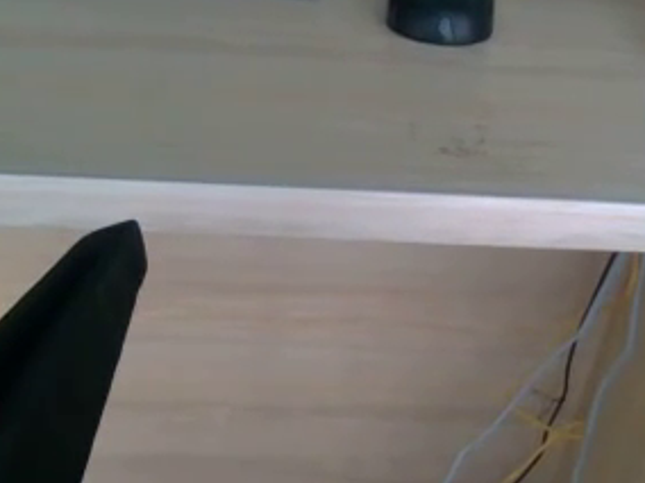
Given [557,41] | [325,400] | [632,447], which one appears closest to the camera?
[557,41]

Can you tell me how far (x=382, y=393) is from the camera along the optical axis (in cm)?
90.2

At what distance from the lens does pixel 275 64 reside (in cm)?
30.5

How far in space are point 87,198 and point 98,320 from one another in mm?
138

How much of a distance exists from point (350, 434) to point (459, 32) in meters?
0.704

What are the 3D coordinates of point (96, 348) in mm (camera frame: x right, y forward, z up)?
(-32, 107, -15)

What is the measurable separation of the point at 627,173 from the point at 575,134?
0.029 metres

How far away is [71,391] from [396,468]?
0.945m

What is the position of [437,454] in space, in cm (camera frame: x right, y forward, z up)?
(15.4, 96.9, -28.7)

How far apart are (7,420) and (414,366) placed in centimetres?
81.4

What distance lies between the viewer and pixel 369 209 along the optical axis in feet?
0.772

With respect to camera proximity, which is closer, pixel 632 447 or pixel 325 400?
pixel 632 447

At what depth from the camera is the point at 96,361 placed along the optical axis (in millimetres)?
108

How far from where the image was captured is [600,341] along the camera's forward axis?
828 mm

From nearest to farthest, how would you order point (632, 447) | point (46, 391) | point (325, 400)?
point (46, 391) → point (632, 447) → point (325, 400)

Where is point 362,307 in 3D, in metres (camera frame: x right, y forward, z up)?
(0.045, 0.823, -0.074)

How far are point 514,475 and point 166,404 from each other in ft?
1.549

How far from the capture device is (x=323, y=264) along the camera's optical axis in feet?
2.598

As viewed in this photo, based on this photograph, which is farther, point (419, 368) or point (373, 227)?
point (419, 368)

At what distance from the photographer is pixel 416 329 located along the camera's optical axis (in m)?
0.841

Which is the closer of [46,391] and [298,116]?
[46,391]

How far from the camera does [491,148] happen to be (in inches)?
10.16

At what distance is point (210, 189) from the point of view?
0.234 metres
